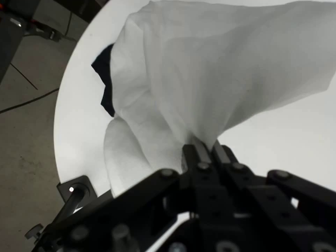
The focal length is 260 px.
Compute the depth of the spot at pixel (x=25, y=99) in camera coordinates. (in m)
1.44 meters
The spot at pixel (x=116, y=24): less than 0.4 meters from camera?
no
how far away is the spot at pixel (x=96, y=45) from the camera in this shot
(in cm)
61 centimeters
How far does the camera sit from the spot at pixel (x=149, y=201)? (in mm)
102 millimeters
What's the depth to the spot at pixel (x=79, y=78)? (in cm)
62 centimeters
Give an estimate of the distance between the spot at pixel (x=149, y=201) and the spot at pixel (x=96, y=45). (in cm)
57 centimeters
